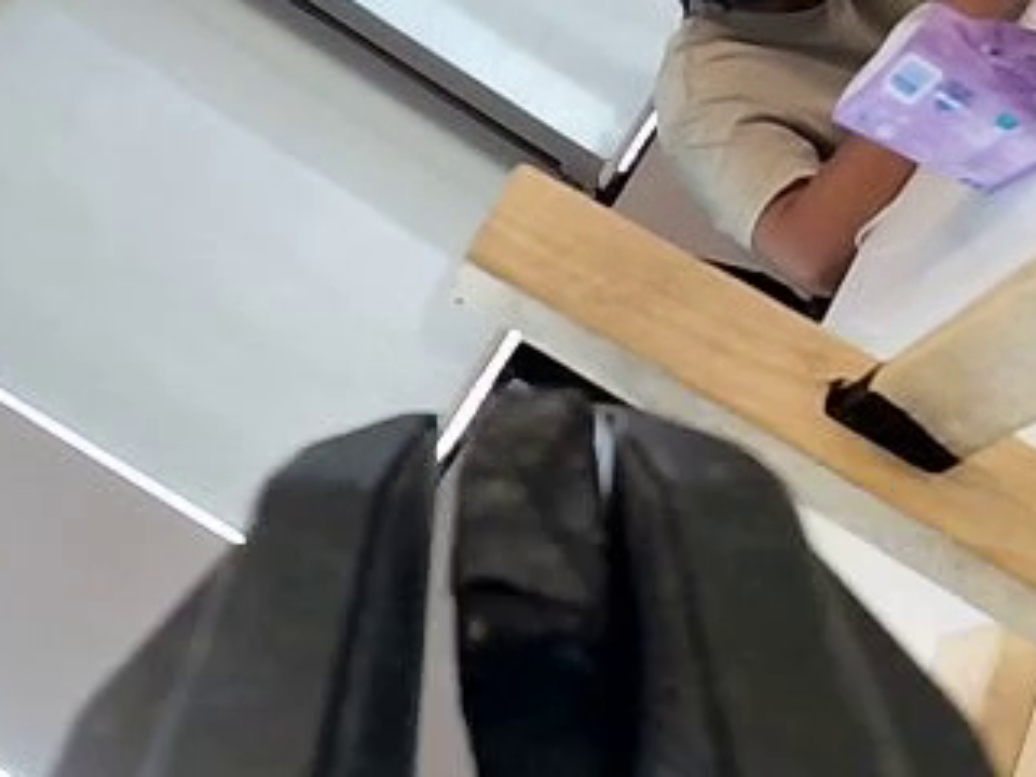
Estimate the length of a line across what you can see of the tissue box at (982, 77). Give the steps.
Actual size ≈ 9.7 cm
Opposite edges: (937, 171), (1007, 25)
Size in the image = √((1007 - 937)² + (171 - 25)²) = 162 px
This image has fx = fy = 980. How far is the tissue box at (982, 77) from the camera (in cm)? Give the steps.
Depth = focal length × actual size / size in the image = 980 × 9.7 / 162 = 58.7 cm
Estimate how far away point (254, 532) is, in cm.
7.4
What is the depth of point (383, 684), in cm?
6.9
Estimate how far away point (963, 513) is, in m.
0.201
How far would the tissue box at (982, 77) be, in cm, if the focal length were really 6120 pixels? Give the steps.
Depth = focal length × actual size / size in the image = 6120 × 9.7 / 162 = 366.4 cm
